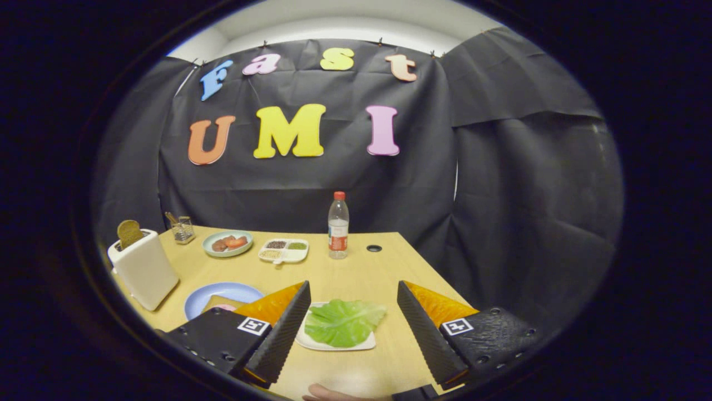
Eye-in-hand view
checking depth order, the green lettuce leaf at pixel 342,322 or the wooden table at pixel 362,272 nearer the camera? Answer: the green lettuce leaf
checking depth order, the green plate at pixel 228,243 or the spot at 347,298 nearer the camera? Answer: the spot at 347,298
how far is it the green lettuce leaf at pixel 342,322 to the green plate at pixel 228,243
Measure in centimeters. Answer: 51 centimeters
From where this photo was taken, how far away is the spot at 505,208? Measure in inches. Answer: 22 inches
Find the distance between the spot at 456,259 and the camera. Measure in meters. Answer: 0.84 meters
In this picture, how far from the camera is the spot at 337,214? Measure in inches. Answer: 20 inches
